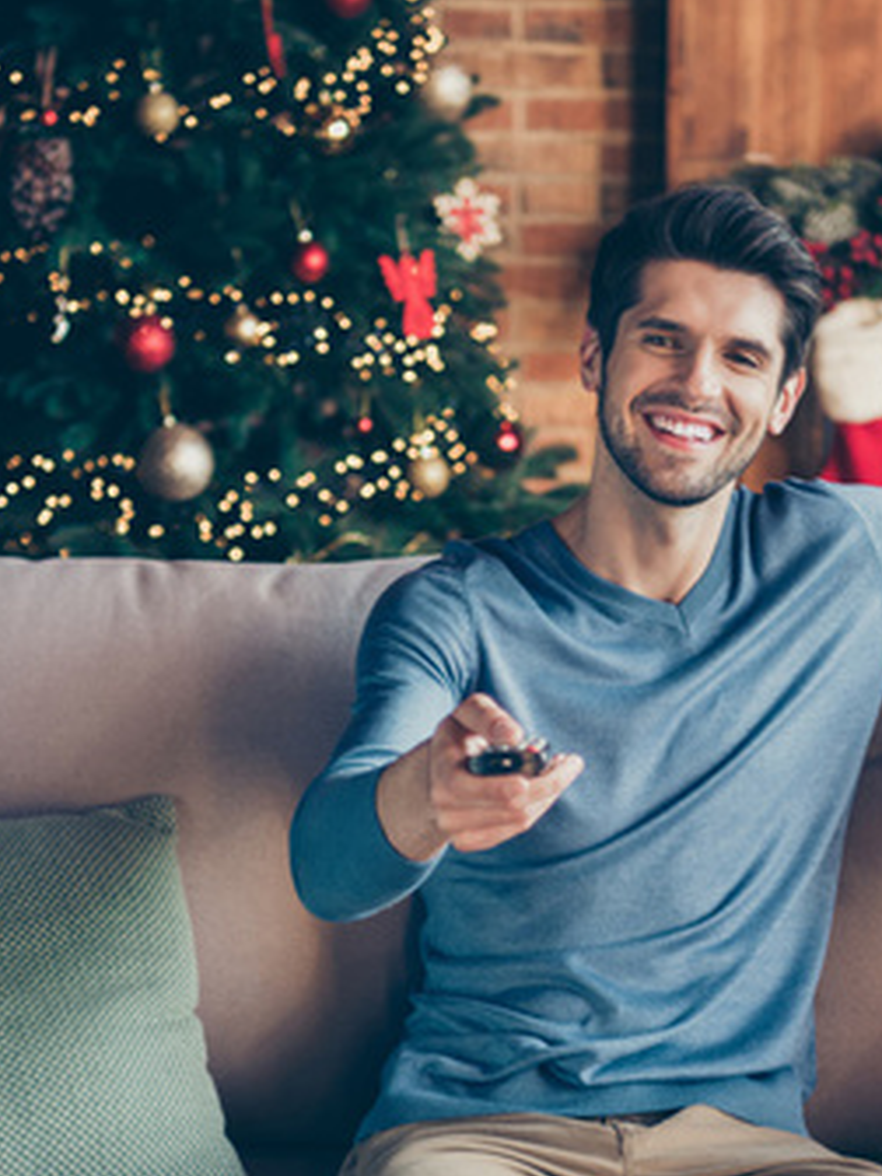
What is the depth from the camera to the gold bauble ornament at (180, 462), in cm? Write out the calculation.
Edges: (173, 419), (173, 504)
Actual size parallel to the image plane ≈ 13.1 cm
Size in the image = 504 − 419 = 85 px
Focal length ≈ 1940 px
Depth = focal length × actual size / size in the image = 1940 × 13.1 / 85 = 299.0 cm
